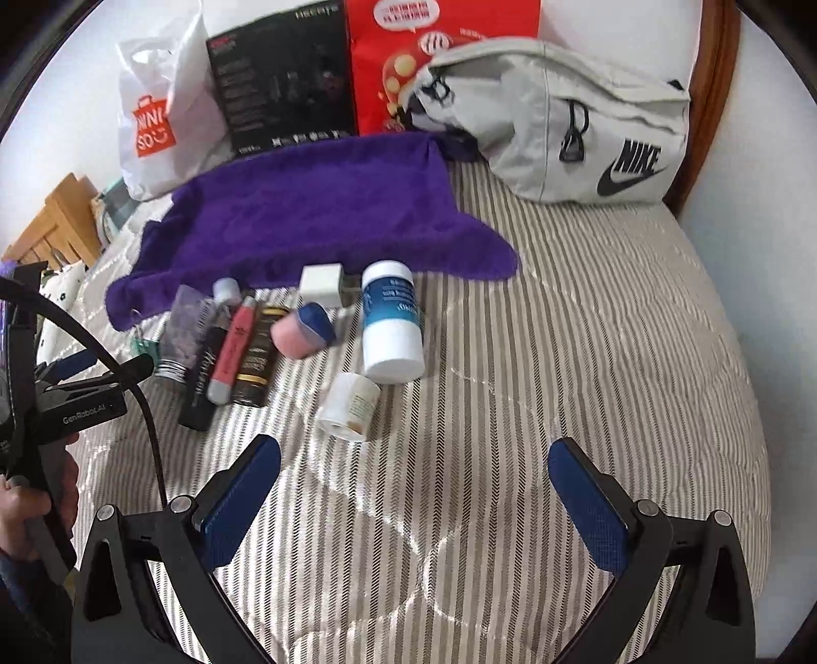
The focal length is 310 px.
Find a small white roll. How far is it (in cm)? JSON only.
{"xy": [349, 407], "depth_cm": 16.2}
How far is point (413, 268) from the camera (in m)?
0.236
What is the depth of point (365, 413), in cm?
16.7
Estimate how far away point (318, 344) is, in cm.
20.2
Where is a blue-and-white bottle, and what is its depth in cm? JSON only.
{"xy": [392, 322], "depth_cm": 18.2}
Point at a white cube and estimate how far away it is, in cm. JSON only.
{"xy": [322, 285], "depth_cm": 21.0}
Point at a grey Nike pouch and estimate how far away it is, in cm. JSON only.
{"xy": [567, 118], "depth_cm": 20.7}
